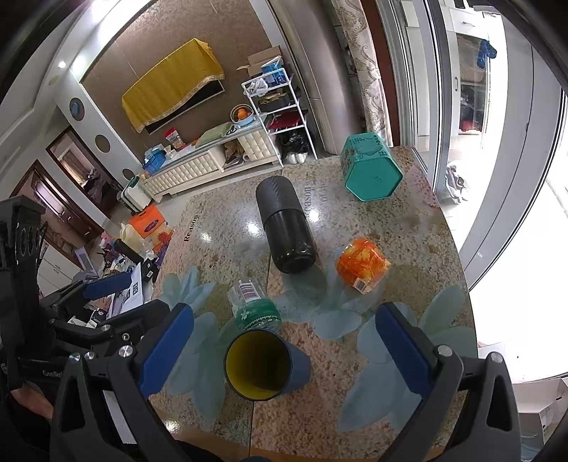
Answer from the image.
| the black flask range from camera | 32.3 centimeters |
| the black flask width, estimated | 6.9 centimeters |
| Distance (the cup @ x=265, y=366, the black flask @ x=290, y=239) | 18.5 centimeters |
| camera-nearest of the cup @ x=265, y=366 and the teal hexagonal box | The cup |
